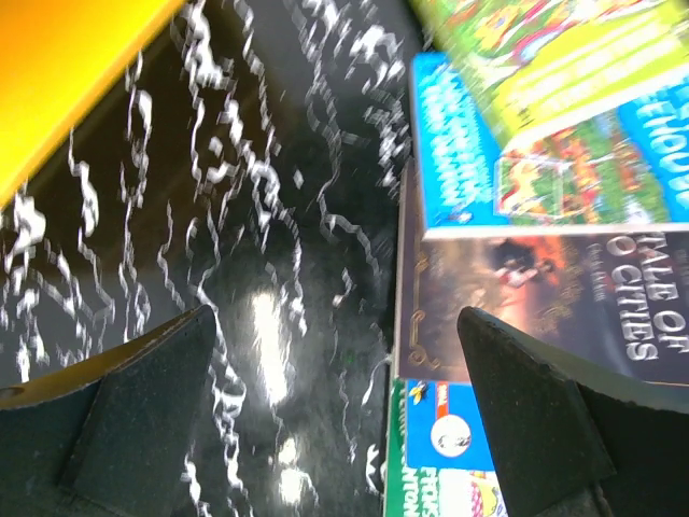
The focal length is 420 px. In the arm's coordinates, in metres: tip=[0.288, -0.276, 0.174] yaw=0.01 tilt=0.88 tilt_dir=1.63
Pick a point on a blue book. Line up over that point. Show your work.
Blue book: at (610, 175)
Spot straight below the gripper: (355, 291)
Gap right in the picture ~ 0.157 m
Gap up in the picture ~ 0.075 m
Picture right, in the arm's axes = (cos(yaw), sin(yaw)) = (cos(0.01), sin(0.01)) = (1.000, 0.010)
Picture up, in the arm's axes = (-sin(yaw), cos(yaw)) = (-0.010, 1.000)
Move = gap right * picture right + gap up * picture up = 0.157 * (1.000, 0.010) + 0.075 * (-0.010, 1.000) = (0.156, 0.077) m
Goal = tip + move = (0.288, -0.276) + (0.156, 0.077) = (0.444, -0.199) m
Length of the move = sqrt(0.156**2 + 0.077**2) = 0.174 m
Lined up already (within 0.02 m)? 0.174 >= 0.02, so no
